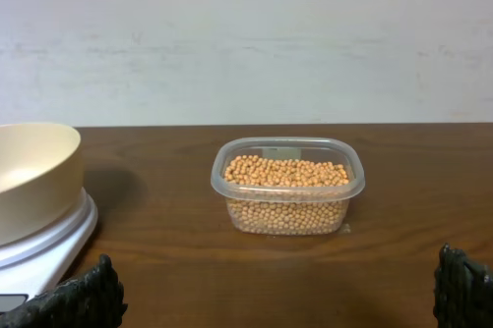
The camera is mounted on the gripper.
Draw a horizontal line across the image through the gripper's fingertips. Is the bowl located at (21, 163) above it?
Yes.

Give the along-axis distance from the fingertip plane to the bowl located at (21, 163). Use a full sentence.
To be level with the bowl located at (21, 163), the gripper must still advance 26.3 centimeters.

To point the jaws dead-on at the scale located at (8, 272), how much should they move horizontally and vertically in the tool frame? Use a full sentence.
The in-plane displacement from the gripper axis to the scale located at (8, 272) amounts to 23.4 centimeters left and 12.5 centimeters down.

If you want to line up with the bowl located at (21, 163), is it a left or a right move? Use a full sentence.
For alignment with the bowl located at (21, 163), the direction of travel is left.

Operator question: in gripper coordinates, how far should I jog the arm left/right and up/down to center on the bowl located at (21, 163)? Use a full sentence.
To center the bowl located at (21, 163) on the tool axis, the gripper moves 29.1 centimeters left and 7.0 centimeters down.

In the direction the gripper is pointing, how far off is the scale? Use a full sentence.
Counting only the direction the gripper points, the scale is ahead of the jaw tips by 14.5 centimeters.

